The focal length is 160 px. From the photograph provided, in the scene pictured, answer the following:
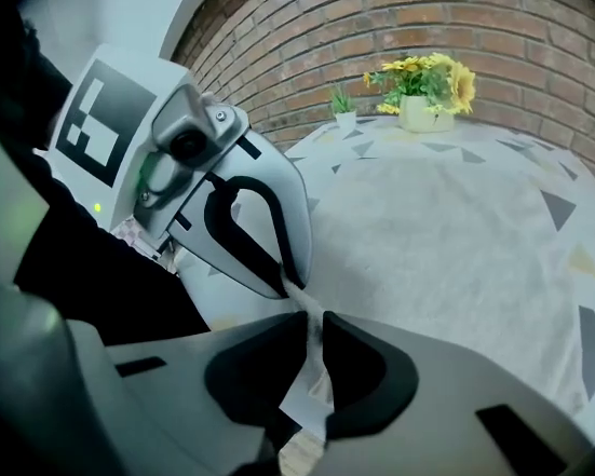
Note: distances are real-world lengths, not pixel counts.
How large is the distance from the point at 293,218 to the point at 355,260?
2.99 inches

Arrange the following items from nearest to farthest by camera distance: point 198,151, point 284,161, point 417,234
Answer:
point 198,151 < point 284,161 < point 417,234

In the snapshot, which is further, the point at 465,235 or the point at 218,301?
the point at 218,301

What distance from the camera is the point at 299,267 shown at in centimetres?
11.5

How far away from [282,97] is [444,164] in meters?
0.607

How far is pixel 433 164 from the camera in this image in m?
0.183

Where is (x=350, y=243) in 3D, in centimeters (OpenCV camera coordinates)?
(5.3, 0.5, 15.7)

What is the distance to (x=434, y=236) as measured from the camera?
4.81 inches

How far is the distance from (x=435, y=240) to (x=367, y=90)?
18.99 inches

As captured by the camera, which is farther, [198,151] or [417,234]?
[417,234]

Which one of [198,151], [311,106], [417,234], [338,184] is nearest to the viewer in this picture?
[198,151]

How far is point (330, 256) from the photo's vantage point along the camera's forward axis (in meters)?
0.157

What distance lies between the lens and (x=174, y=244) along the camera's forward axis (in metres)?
1.715

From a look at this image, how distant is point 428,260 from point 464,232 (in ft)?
0.177

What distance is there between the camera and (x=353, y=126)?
371 millimetres

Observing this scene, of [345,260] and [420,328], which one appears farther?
[345,260]

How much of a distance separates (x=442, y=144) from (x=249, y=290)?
0.395 m

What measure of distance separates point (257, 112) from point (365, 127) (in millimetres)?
527

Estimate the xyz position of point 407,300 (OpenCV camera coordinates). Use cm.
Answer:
(8.2, 4.8, 10.3)

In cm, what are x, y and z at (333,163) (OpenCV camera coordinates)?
(6.4, -13.9, 28.1)

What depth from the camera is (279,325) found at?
8.7 centimetres

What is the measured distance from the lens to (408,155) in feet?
0.712

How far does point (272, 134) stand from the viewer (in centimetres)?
68.3
